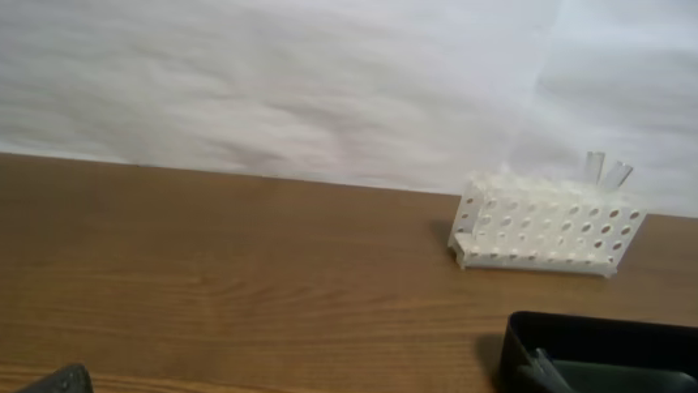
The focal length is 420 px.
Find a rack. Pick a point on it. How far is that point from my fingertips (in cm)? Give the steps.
Where the fingertips would meet: pixel (296, 392), depth ≈ 9.6 cm
Rack: pixel (546, 225), depth ≈ 44.8 cm
Forward = object depth - fingertip depth = 44.8 - 9.6 = 35.2 cm
Right of the fingertips ≈ 26.7 cm
Down from the fingertips ≈ -4.7 cm
Straight-line distance = √(forward² + right² + down²) = √(35.2² + 26.7² + (-4.7)²) = 44.4 cm
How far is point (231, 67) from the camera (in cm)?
55.7
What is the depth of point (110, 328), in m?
0.345
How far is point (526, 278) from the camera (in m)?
0.462
